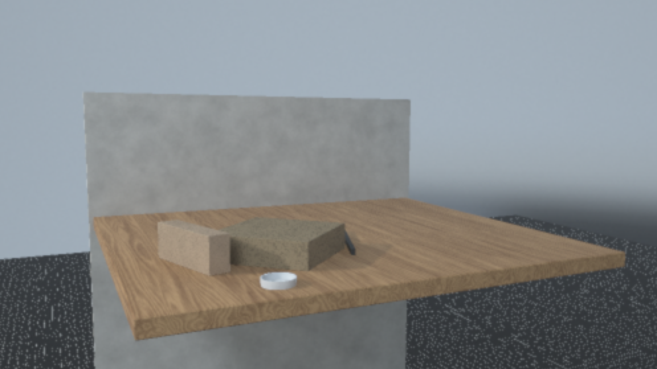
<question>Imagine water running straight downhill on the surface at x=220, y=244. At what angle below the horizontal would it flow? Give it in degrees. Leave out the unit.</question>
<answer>90</answer>
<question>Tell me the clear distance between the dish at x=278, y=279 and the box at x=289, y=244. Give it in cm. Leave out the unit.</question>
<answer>6</answer>
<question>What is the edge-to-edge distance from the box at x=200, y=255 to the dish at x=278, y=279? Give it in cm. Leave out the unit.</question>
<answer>9</answer>
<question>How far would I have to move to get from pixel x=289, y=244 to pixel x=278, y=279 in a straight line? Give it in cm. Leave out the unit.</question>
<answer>8</answer>
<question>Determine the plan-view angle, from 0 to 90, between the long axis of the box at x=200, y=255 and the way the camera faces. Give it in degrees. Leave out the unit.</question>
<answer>42</answer>
